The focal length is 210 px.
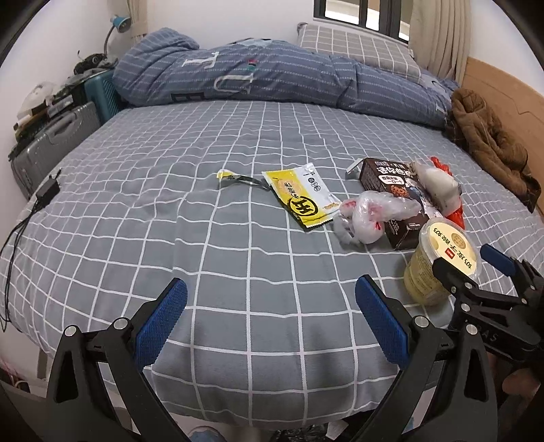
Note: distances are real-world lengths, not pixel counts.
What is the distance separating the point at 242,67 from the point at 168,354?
0.831 m

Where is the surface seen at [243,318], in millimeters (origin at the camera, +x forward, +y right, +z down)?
(170, -23, 83)

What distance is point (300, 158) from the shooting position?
37.9 cm

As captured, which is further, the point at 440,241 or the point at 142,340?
the point at 440,241

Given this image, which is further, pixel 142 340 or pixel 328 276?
pixel 328 276

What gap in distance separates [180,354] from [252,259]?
122mm

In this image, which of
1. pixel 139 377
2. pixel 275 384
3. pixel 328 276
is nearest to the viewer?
pixel 139 377

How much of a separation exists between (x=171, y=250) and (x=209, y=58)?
2.548 ft

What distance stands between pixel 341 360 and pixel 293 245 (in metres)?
0.137

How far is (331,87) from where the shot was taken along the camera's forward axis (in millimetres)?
629

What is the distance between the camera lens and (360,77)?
602 mm

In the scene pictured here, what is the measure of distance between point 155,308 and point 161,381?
0.128m

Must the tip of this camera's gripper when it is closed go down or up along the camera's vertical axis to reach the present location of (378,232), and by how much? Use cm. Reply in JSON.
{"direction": "up", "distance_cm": 2.5}

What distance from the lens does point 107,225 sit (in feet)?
0.775

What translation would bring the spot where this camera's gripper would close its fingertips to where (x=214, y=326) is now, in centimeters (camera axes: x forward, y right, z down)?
(3.2, -4.8, 5.5)

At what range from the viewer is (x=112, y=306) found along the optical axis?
16.7 centimetres

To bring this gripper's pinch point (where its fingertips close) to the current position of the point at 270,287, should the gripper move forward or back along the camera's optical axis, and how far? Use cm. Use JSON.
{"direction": "forward", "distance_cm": 6.6}

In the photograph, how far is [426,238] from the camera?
0.160 metres

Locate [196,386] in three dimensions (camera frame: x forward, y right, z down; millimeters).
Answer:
(132, -63, 140)

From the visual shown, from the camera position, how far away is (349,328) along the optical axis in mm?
166

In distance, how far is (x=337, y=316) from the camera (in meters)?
0.176

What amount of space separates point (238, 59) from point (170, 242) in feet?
2.402

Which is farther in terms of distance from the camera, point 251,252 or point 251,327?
point 251,252

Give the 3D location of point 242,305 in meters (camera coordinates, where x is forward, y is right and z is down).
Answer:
(0.179, -0.024, 0.074)

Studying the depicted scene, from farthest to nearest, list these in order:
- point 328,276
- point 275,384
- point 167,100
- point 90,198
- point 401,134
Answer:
point 167,100, point 401,134, point 90,198, point 328,276, point 275,384

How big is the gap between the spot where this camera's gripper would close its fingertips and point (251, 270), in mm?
80

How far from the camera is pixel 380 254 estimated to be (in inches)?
9.01
